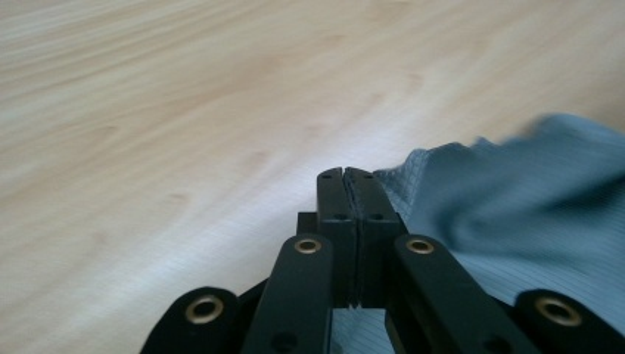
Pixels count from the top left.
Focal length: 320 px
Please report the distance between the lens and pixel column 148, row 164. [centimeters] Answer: 18 centimeters
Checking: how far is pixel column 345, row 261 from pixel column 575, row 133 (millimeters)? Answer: 182 millimeters
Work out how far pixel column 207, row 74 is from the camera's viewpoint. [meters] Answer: 0.21 meters
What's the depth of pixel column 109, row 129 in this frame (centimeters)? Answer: 19 centimeters
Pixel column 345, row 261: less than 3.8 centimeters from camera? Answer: No
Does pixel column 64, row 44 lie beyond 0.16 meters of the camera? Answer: Yes
